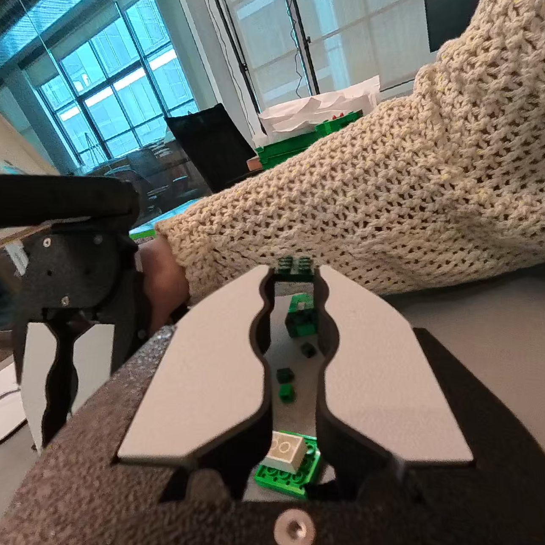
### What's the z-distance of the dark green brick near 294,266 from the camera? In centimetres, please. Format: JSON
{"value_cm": 14.0}

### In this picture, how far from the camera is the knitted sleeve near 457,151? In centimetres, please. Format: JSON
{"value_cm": 20.0}

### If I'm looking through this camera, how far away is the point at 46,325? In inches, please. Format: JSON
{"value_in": 8.6}

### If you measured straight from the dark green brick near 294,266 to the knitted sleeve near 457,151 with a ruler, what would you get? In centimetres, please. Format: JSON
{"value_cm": 13.6}

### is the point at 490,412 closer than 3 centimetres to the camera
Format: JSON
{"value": false}

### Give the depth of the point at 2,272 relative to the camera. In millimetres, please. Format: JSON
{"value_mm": 3324}

